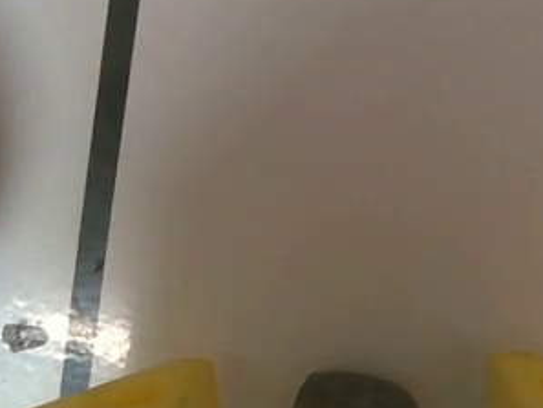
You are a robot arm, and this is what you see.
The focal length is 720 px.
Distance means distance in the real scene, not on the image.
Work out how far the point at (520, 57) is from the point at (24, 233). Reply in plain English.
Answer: In the real scene, the point at (520, 57) and the point at (24, 233) are separated by 2.7 inches, point to point.
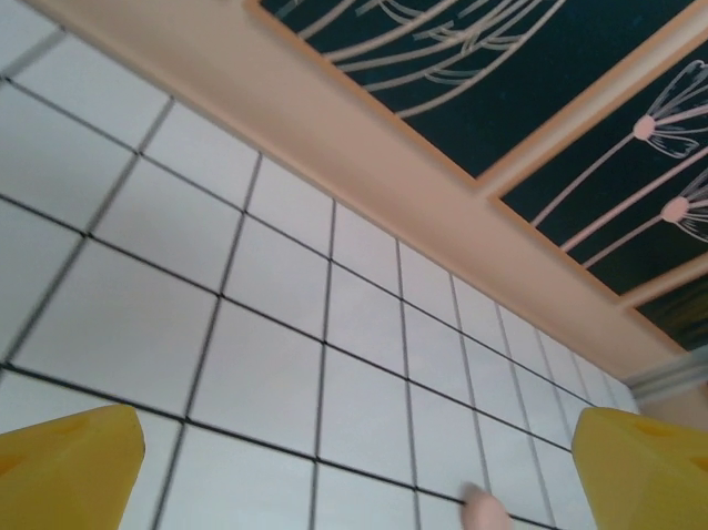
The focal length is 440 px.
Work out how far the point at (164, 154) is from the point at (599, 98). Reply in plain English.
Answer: In the real scene, the point at (164, 154) and the point at (599, 98) are separated by 17.4 inches, point to point.
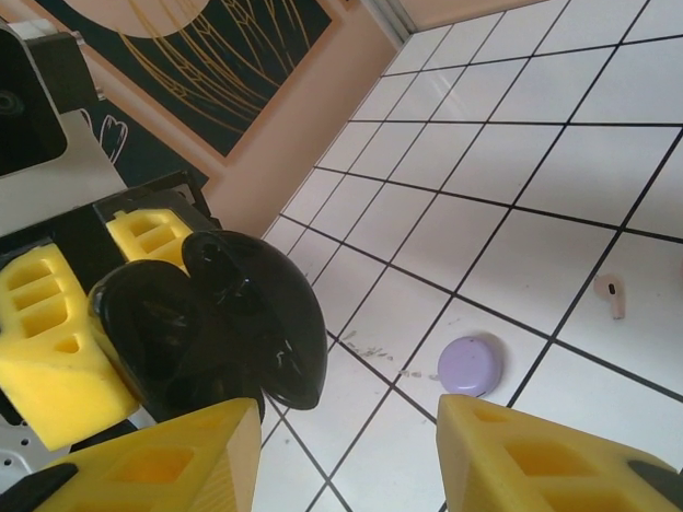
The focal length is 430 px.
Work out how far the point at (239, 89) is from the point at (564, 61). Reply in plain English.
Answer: In the real scene, the point at (239, 89) and the point at (564, 61) are separated by 18.9 inches, point to point.
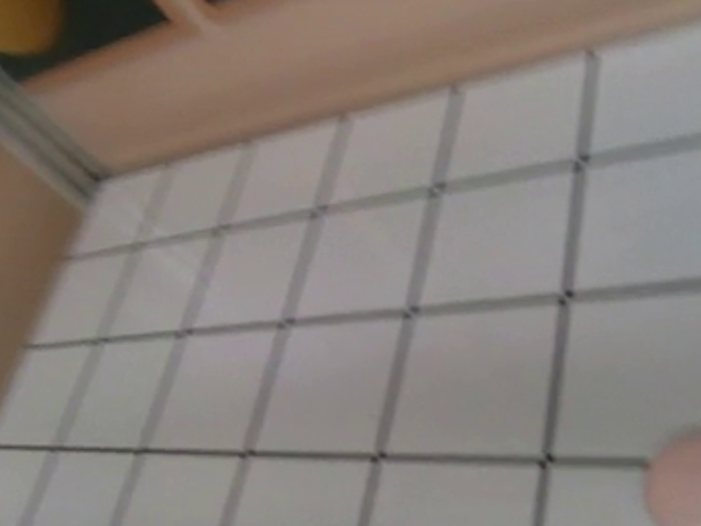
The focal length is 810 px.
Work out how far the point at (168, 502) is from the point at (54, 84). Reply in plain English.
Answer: In the real scene, the point at (168, 502) and the point at (54, 84) are separated by 18.0 inches, point to point.
